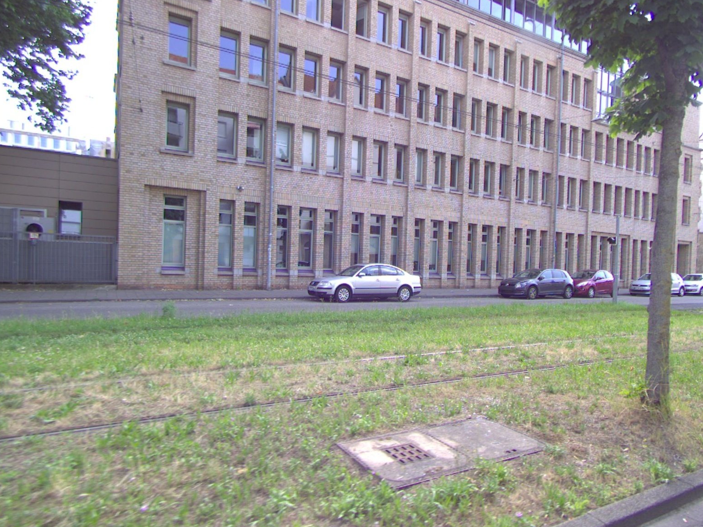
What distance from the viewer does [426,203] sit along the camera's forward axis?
2390cm

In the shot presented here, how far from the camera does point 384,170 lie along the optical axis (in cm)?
2271

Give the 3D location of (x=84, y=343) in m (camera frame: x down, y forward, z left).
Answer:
(1.13, 6.71, 3.94)

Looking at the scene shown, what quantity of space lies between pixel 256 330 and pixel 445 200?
59.6 ft

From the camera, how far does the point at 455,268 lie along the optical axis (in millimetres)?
25070

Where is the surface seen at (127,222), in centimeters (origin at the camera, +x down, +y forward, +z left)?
(-146, 1695, 834)

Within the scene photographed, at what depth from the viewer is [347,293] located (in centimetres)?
1665

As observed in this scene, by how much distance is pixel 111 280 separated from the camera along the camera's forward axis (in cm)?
1679

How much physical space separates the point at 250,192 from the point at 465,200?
12.3m

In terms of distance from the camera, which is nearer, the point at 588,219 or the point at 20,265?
the point at 20,265

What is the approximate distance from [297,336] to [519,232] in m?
22.9

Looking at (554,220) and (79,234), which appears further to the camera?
(554,220)

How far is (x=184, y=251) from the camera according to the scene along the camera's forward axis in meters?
18.2

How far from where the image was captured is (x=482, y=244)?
87.3 feet

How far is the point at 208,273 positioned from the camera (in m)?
18.5

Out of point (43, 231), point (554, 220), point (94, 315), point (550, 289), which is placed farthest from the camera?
point (554, 220)

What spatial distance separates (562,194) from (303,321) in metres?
25.2

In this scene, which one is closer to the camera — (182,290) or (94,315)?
(94,315)

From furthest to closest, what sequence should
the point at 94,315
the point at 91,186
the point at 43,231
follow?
the point at 91,186
the point at 43,231
the point at 94,315

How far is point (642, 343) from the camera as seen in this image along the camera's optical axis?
13.6 ft

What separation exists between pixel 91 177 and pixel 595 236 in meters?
30.5

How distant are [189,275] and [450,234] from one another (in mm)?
14099

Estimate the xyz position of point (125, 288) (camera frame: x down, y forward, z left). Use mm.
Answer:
(870, 16254, 8068)
